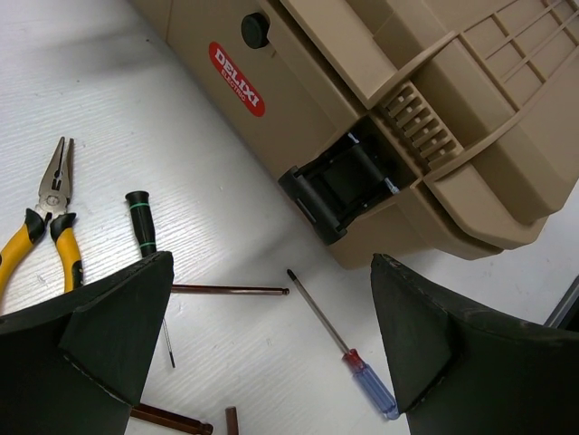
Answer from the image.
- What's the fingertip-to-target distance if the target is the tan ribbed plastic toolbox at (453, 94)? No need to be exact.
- ~5 in
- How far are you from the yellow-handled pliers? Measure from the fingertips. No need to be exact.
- ~9 in
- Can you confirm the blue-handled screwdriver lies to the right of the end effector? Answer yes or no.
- Yes
